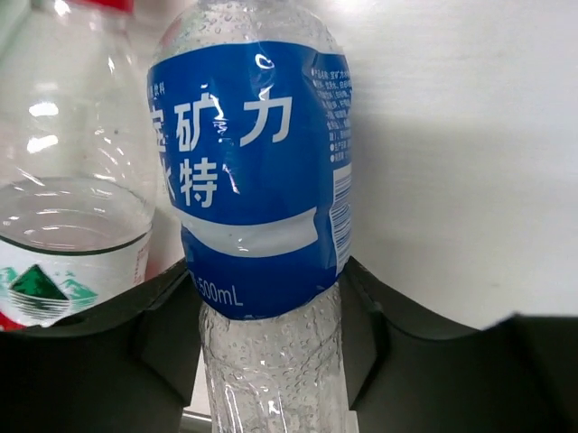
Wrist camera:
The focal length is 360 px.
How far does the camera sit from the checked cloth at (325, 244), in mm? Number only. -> Not in frame
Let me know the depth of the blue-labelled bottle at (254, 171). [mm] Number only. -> 90
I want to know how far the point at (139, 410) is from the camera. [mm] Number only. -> 83
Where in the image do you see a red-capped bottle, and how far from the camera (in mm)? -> (72, 181), 138 millimeters
